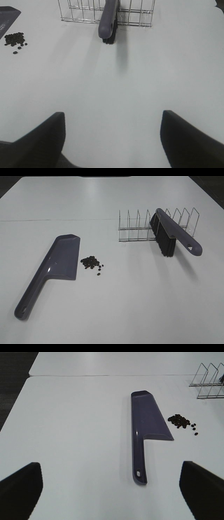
Question: please estimate depth for the dustpan at (147, 422)
Use millimeters.
Answer: Around 489mm.

Question: Given 570mm, is the spot at pixel (77, 457) nearer the camera than that?
Answer: Yep.

Question: Estimate, in the real 3D scene, the distance from the dustpan at (147, 422) to the spot at pixel (165, 473). Use millimeters.
Answer: It's about 133mm.

Question: I want to know how far the spot at pixel (68, 478) is from the camera. Use millimeters.
Answer: The camera is 401mm from the spot at pixel (68, 478).

